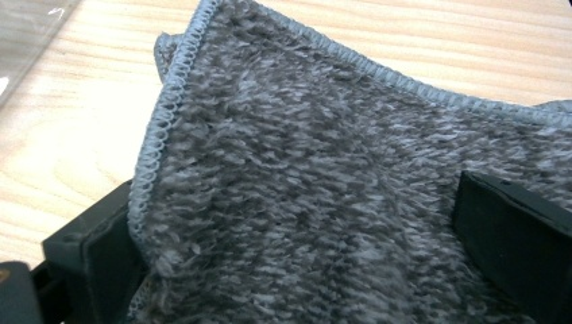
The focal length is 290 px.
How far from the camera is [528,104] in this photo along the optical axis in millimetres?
129

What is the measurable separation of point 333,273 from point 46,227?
0.093m

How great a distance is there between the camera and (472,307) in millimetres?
70

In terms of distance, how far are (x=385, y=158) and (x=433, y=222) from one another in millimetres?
21

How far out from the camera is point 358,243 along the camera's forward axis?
68 millimetres

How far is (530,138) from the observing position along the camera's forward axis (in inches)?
3.37

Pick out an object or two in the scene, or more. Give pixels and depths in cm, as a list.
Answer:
- grey cloth [317,168]: 7.3 cm

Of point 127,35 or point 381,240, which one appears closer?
point 381,240

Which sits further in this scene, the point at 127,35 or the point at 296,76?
the point at 127,35

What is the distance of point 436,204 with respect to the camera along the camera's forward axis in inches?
3.17

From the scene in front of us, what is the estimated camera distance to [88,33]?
0.458ft

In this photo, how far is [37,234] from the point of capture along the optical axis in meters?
0.094

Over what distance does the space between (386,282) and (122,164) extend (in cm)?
9.6

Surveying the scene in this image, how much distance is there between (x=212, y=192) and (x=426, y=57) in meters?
0.125

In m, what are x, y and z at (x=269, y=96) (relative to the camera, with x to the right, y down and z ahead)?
(-0.004, -0.017, 0.075)

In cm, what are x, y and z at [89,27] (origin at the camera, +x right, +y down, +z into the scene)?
(-9.5, -6.5, 14.1)

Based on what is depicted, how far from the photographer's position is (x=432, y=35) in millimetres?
149

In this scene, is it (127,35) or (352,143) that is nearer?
(352,143)
